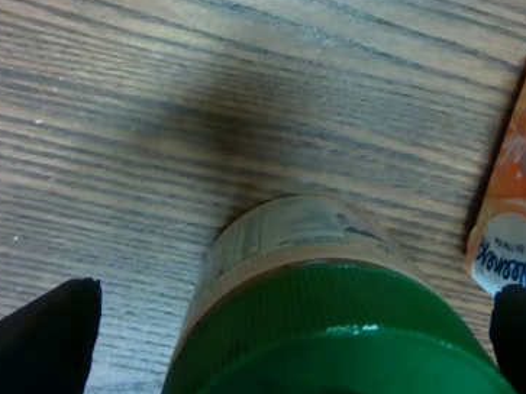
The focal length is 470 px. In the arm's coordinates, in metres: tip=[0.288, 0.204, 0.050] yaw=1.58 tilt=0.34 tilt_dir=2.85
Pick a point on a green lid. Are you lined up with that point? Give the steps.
Green lid: pixel (336, 329)
Spot straight below the gripper: (280, 224)
Gap right in the image ~ 0.003 m
Gap up in the image ~ 0.010 m, after correcting for the viewing angle (in raw pixels, the point is below the landing spot)
Image right, in the arm's axes = (cos(yaw), sin(yaw)) = (cos(1.58), sin(1.58)) = (-0.009, 1.000)
Image up, in the arm's axes = (-sin(yaw), cos(yaw)) = (-1.000, -0.009)
Move = gap right * image right + gap up * image up = 0.003 * (-0.009, 1.000) + 0.010 * (-1.000, -0.009) = (-0.010, 0.003) m
New position = tip + move = (0.288, 0.204) + (-0.010, 0.003) = (0.278, 0.207) m
Length of the move = sqrt((-0.010)**2 + 0.003**2) = 0.010 m
Lined up (within 0.02 m)? 0.010 < 0.02, so yes
